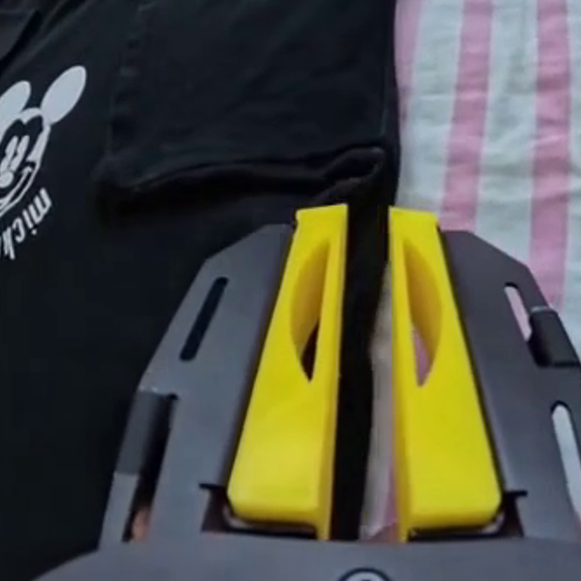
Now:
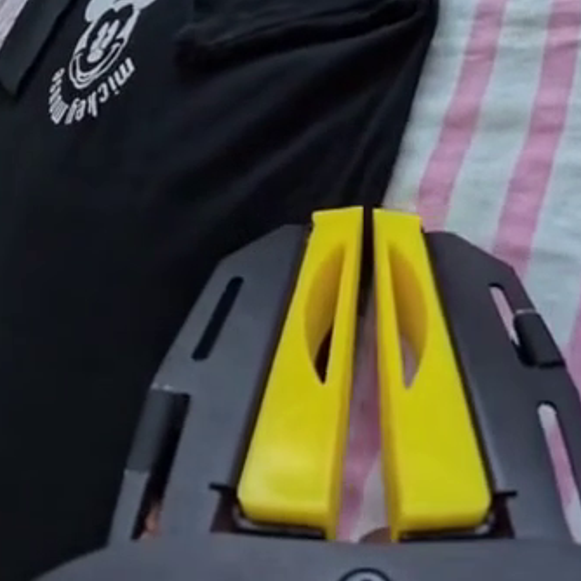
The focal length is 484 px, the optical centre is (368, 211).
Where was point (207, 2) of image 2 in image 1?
[126, 126]
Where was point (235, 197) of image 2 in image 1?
hidden
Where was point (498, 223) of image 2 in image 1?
hidden
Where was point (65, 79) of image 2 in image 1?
out of view
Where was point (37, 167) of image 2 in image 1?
out of view
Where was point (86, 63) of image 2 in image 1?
out of view
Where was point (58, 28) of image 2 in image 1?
out of view
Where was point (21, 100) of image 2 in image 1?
out of view
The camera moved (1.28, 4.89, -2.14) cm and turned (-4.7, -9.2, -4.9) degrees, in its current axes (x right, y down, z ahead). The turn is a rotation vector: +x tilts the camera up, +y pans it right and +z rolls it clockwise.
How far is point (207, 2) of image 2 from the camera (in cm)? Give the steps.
Same point in image 1: (126, 126)
Lens distortion: too large to triangulate
Estimated depth ≈ 24.7 cm
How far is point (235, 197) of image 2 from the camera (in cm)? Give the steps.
Same point in image 1: hidden, so can't triangulate
Estimated depth ≈ 19.5 cm
